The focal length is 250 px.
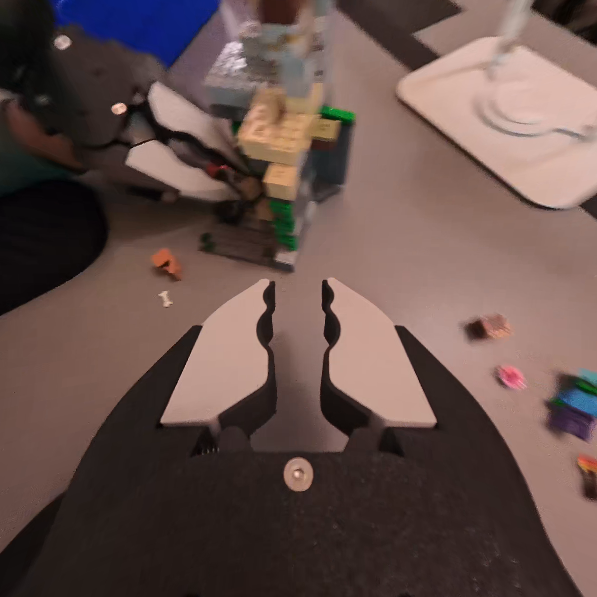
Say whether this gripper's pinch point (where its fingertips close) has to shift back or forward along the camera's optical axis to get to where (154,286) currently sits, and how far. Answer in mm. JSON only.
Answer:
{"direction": "forward", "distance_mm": 90}

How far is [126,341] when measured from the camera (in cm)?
21.7

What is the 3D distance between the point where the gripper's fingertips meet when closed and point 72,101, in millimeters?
203

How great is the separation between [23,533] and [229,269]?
22.2cm

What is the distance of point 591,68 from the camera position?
0.287 m

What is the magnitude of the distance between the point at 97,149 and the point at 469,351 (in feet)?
1.049

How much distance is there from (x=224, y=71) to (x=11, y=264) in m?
0.252

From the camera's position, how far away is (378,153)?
0.269m

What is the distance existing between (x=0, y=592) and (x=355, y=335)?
0.260 metres

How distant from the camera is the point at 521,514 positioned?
0.048m

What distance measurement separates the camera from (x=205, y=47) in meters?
0.358

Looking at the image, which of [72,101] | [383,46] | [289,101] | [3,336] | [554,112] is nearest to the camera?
[289,101]

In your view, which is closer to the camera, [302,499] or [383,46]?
[302,499]

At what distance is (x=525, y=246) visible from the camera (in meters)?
0.220

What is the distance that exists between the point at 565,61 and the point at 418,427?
1.577ft

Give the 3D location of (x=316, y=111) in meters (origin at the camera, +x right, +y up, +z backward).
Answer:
(0.011, 0.120, -0.160)

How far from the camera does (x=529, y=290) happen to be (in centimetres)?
20.7

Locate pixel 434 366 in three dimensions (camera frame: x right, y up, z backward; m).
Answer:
(0.042, -0.021, -0.078)

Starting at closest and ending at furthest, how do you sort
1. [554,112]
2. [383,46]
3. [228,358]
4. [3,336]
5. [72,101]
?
[228,358] < [72,101] < [3,336] < [554,112] < [383,46]

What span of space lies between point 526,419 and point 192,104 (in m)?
0.351

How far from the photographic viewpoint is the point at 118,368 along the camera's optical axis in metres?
0.210

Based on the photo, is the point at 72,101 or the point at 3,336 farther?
the point at 3,336

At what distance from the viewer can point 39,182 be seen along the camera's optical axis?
266mm

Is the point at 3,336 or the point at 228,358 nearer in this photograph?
the point at 228,358

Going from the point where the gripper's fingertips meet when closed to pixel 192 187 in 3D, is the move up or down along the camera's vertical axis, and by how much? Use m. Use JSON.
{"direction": "up", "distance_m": 0.087}

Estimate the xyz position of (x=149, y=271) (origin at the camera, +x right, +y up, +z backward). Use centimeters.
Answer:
(-14.3, 2.6, -24.0)

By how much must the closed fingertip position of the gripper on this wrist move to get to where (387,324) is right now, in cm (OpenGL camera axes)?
(3.3, -1.8, 4.9)
